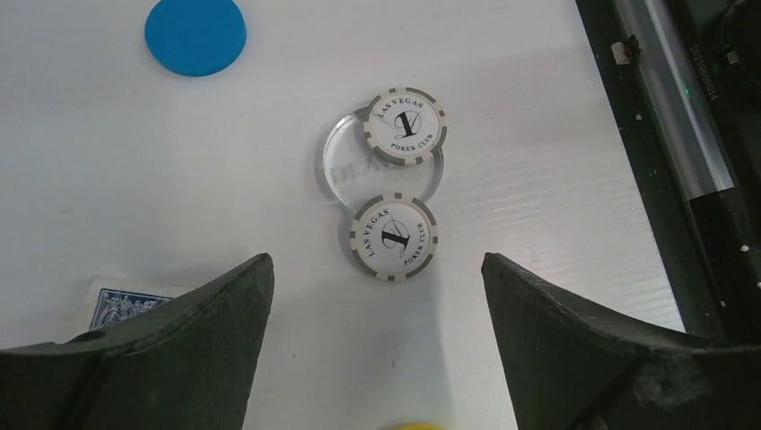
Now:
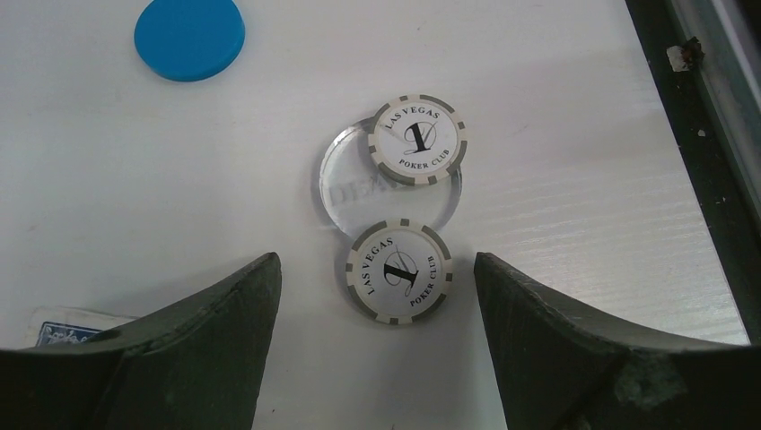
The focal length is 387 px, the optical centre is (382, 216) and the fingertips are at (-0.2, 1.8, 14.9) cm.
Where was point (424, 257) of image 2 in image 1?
[414, 224]
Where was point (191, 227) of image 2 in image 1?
[211, 206]
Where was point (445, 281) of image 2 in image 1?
[432, 243]
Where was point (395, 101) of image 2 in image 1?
[385, 93]
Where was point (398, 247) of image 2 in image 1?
[393, 216]
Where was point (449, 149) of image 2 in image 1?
[432, 133]
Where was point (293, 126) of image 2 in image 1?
[296, 116]
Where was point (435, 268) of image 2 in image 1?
[424, 233]
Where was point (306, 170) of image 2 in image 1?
[310, 154]
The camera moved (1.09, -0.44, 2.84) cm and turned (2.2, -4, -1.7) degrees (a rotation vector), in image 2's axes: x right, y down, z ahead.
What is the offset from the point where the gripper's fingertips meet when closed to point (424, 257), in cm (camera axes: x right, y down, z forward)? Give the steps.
Same point in image 1: (414, 224)
Lens distortion: small
With the camera's turn undone = (414, 224) rotated by (-2.2, 4, 1.7) degrees = (441, 240)
Disparity in x = 441 - 424 = 17 px
Pixels from centre = 441 - 382 = 59 px
Depth = (focal length · move right - pixels from centre · move ahead) / disparity = (387 · 1.09 - 59 · 2.84) / 17 = (421.83 - 167.56) / 17 = 254.27 / 17 = 15.0 cm
Right of the camera = (x - centre x) · depth / focal length = (424 - 382) · 15.0 / 387 = 1.6 cm
Down from the camera = (y - centre y) · depth / focal length = (257 - 216) · 15.0 / 387 = 1.6 cm
Offset = (right, down, depth) - fingertips = (1.6, 1.6, 15.0) - (-0.2, 1.8, 14.9) = (1.8, -0.2, 0.1) cm
Would closing now pinch that exact spot? yes
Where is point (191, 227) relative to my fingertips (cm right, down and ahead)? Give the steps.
Same point in image 1: (211, 206)
Lens distortion: small
With the camera's turn undone = (211, 206) rotated by (-2.2, 4, 1.7) degrees = (243, 216)
Disparity in x = 243 - 191 = 52 px
Pixels from centre = 243 - 382 = -139 px
Depth = (focal length · move right - pixels from centre · move ahead) / disparity = (387 · 1.09 - (-139) · 2.84) / 52 = (421.83 - (-394.76)) / 52 = 816.59 / 52 = 15.7 cm
Right of the camera = (x - centre x) · depth / focal length = (191 - 382) · 15.7 / 387 = -7.7 cm
Down from the camera = (y - centre y) · depth / focal length = (227 - 216) · 15.7 / 387 = 0.4 cm
Offset = (right, down, depth) - fingertips = (-7.7, 0.4, 15.7) - (-0.2, 1.8, 14.9) = (-7.5, -1.4, 0.8) cm
Would closing now pinch that exact spot? no
